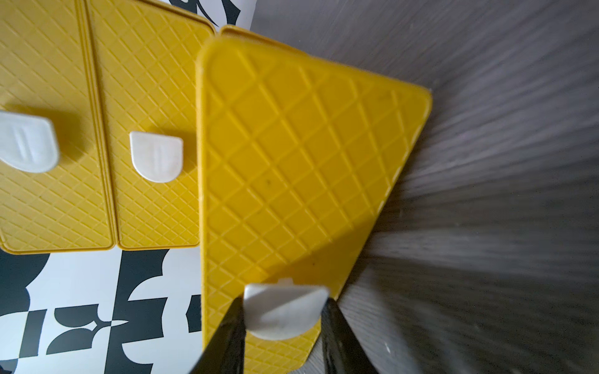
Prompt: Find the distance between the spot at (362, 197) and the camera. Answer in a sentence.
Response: The spot at (362, 197) is at a depth of 0.080 m.

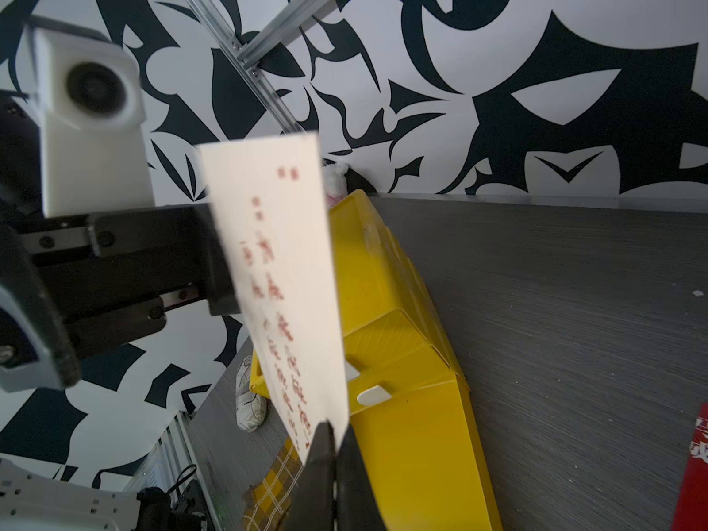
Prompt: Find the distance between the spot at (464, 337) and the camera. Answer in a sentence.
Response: The spot at (464, 337) is at a depth of 0.454 m.

